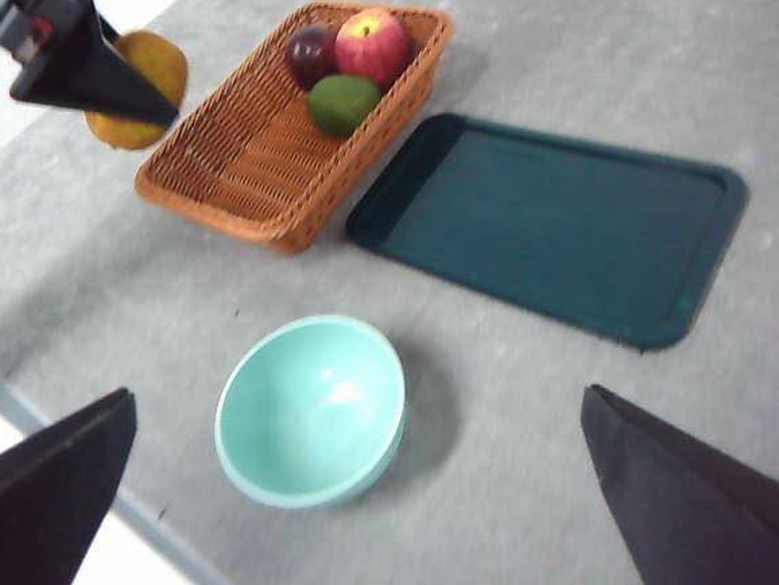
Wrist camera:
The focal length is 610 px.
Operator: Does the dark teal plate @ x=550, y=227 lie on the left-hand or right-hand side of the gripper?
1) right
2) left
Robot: 1
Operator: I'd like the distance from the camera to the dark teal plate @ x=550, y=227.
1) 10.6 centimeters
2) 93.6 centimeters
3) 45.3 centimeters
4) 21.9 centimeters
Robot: 3
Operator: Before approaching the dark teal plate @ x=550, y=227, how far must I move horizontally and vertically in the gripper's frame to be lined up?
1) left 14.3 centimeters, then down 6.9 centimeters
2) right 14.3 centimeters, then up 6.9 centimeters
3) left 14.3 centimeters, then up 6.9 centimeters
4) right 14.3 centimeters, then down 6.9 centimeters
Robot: 4
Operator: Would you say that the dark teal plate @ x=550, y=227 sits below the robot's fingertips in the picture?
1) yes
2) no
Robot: 2
